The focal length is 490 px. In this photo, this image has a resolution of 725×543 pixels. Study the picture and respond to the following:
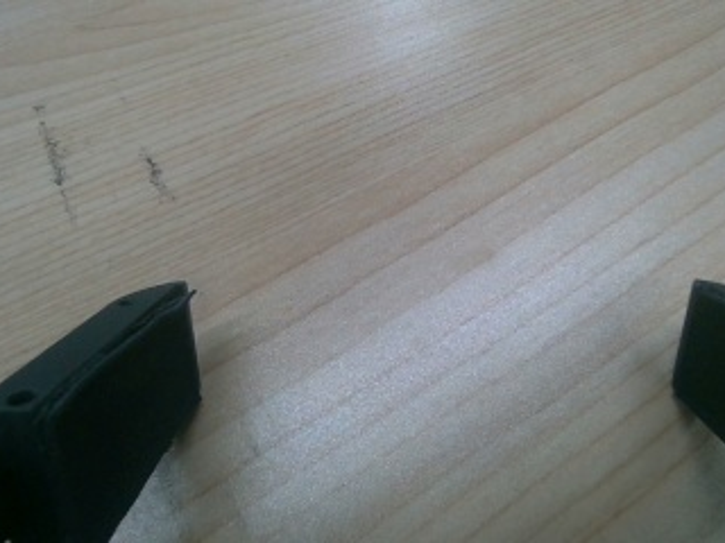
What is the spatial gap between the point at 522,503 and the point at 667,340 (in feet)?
0.149

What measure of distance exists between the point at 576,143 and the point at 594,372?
0.059 metres

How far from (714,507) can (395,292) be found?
71mm

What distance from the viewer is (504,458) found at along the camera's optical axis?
90 mm

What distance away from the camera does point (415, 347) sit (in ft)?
0.328

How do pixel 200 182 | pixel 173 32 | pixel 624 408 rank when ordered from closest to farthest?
pixel 624 408
pixel 200 182
pixel 173 32

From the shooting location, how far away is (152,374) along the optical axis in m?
0.073

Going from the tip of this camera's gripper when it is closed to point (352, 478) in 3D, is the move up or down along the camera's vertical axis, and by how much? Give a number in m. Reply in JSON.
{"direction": "down", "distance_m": 0.030}

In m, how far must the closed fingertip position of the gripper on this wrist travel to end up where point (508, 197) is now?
0.032

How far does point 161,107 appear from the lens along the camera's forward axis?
13.2 centimetres

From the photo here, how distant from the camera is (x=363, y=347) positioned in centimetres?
10.1

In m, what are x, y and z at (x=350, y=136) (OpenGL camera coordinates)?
(-0.003, 0.034, -0.125)

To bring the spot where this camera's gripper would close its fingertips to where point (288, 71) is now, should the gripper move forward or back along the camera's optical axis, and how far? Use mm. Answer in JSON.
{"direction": "forward", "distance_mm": 23}

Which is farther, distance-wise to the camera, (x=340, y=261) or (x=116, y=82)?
(x=116, y=82)

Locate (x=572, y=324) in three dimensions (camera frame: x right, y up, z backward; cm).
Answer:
(4.4, -1.1, -10.1)

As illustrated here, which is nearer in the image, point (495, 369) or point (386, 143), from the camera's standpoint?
point (495, 369)

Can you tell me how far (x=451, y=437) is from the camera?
92mm

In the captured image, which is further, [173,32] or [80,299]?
[173,32]

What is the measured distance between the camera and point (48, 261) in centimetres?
11.3

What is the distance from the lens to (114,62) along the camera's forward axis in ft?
0.460

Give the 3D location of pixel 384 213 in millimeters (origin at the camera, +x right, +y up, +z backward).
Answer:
(5, 13, -114)

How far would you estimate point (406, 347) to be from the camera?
0.100 m

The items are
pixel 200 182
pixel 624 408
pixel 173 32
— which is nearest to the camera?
pixel 624 408

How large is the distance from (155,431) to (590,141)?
0.115 m

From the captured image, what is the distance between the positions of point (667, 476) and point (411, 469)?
4.7 centimetres

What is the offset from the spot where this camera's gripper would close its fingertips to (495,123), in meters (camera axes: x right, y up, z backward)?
(0.020, 0.046, -0.012)

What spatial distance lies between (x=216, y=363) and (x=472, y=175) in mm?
72
